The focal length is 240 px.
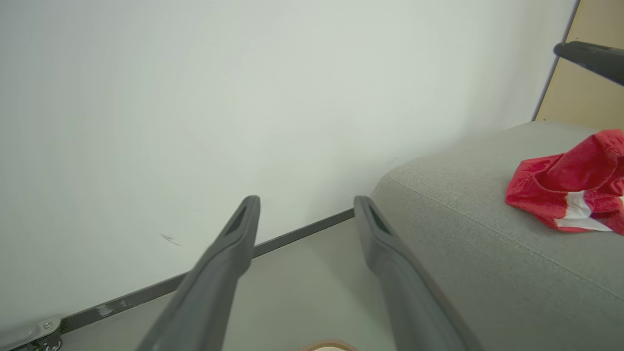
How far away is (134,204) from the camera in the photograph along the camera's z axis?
0.564 m

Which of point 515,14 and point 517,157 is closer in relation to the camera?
point 517,157

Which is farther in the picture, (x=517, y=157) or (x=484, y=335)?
(x=517, y=157)

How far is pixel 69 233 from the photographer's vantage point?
1.685 feet

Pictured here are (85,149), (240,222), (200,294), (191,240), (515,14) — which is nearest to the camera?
(200,294)

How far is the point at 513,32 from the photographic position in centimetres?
106.4

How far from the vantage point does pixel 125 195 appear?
1.792ft

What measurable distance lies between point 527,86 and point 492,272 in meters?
1.575

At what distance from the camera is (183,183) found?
60.5cm

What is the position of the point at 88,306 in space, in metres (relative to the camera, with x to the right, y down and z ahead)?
(-0.600, 0.324, 0.596)

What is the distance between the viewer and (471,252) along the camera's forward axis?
42.8 cm

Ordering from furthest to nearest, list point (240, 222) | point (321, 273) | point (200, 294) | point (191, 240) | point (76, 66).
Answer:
point (321, 273), point (191, 240), point (76, 66), point (240, 222), point (200, 294)

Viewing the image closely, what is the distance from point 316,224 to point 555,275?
2.246 feet

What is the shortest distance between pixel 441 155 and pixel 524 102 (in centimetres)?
134.1

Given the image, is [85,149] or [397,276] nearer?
[397,276]

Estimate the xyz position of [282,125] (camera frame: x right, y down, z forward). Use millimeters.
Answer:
(-88, -174, 677)

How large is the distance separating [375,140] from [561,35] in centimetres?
157.1

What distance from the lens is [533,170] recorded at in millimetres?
422

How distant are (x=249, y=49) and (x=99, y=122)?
0.360 meters

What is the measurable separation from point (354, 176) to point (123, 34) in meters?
0.763

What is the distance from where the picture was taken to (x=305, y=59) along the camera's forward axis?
631 mm

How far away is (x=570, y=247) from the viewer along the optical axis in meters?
0.345

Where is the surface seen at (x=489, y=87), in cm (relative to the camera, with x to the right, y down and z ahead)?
(88.2, -49.5, 114.5)
